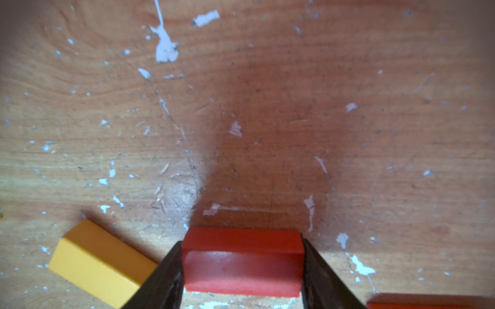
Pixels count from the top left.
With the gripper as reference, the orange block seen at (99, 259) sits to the left.
